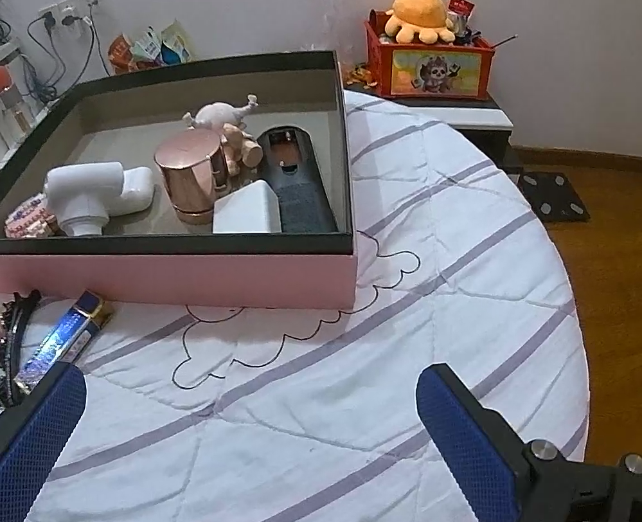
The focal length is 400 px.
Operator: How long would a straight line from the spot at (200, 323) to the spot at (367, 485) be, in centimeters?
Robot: 13.1 cm
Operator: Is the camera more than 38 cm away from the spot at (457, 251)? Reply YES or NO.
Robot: NO
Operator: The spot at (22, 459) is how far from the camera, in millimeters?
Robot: 60 mm
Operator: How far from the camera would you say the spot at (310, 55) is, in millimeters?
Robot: 335 mm
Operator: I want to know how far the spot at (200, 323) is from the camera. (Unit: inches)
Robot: 8.8 in
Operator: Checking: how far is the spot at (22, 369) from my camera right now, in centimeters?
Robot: 18.5 cm
